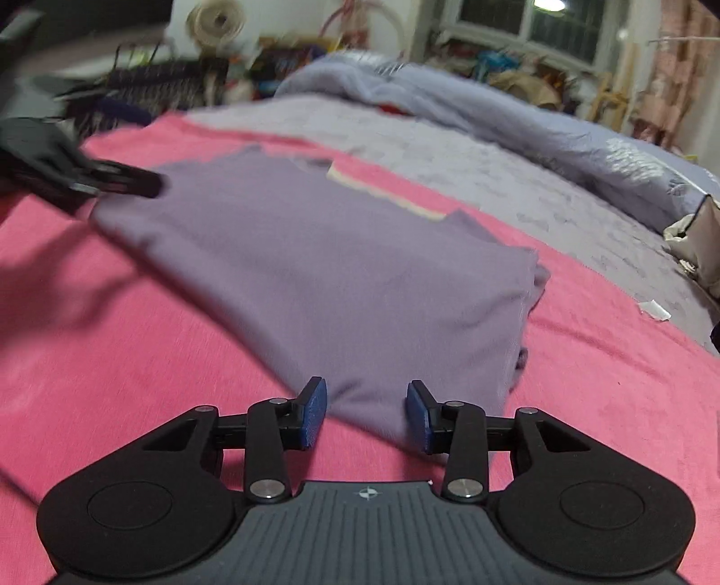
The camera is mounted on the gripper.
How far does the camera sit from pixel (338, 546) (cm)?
Roughly 4 cm.

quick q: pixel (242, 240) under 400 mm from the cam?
Yes.

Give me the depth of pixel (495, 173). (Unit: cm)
Roughly 59 cm.

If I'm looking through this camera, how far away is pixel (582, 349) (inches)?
Roughly 9 in.

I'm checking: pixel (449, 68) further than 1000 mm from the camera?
Yes.

